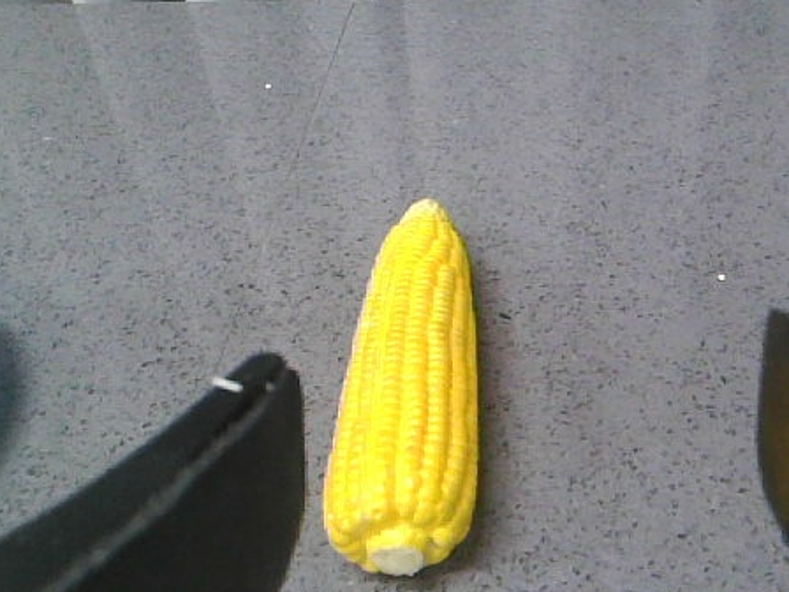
Q1. Can you tell whether the corn is broader than 3 cm? (Y/N)
A1. Y.

Q2. Estimate the distance between the camera and the corn. Give it in cm. Number only.
A2. 30.4

